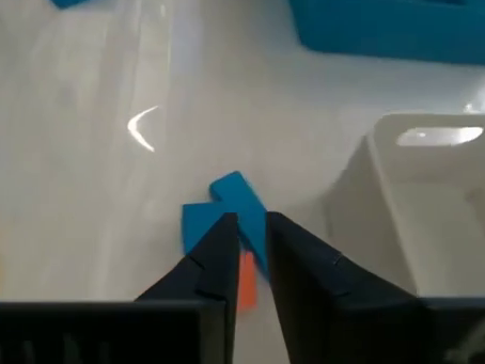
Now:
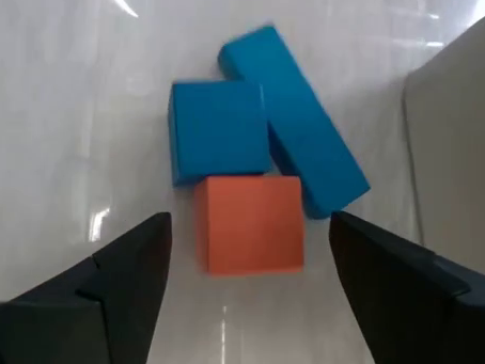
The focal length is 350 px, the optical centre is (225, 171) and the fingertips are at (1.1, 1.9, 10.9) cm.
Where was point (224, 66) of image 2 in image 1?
[212, 194]
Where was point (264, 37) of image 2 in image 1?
[233, 178]
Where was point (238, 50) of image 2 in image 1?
[219, 186]
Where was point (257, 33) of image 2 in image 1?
[230, 176]
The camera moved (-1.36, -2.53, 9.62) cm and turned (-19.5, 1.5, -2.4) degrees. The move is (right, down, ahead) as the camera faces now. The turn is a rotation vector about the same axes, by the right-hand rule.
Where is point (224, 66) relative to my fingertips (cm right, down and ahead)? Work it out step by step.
Same point in image 1: (212, 194)
Lens distortion: small
Without the rotation = (212, 194) rotated by (19.5, -1.5, 2.4) degrees = (204, 72)
Disparity in x = 204 - 224 = -20 px
Pixels from centre = 204 - 225 = -21 px
Depth = (focal length * move right - pixels from centre * move ahead) / disparity = (350 * (-1.36) - (-21) * 9.62) / (-20) = (-476 - (-202.02)) / (-20) = -273.98 / (-20) = 13.7 cm
Right of the camera = (x - centre x) * depth / focal length = (224 - 225) * 13.7 / 350 = 0.0 cm
Down from the camera = (y - centre y) * depth / focal length = (66 - 171) * 13.7 / 350 = -4.1 cm
From the fingertips = (right, down, depth) - fingertips = (0.0, -4.1, 13.7) - (1.1, 1.9, 10.9) = (-1.1, -6.0, 2.8) cm
Between the fingers? no
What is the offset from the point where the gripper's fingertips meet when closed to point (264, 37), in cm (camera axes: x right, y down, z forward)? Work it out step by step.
Same point in image 1: (233, 178)
Lens distortion: small
Without the rotation = (233, 178) rotated by (19.5, -1.5, 2.4) degrees = (226, 55)
Disparity in x = 226 - 264 = -38 px
Pixels from centre = 226 - 225 = 1 px
Depth = (focal length * move right - pixels from centre * move ahead) / disparity = (350 * (-1.36) - 1 * 9.62) / (-38) = (-476 - 9.62) / (-38) = -485.62 / (-38) = 12.8 cm
Right of the camera = (x - centre x) * depth / focal length = (264 - 225) * 12.8 / 350 = 1.4 cm
Down from the camera = (y - centre y) * depth / focal length = (37 - 171) * 12.8 / 350 = -4.9 cm
From the fingertips = (right, down, depth) - fingertips = (1.4, -4.9, 12.8) - (1.1, 1.9, 10.9) = (0.3, -6.8, 1.9) cm
Between the fingers? no
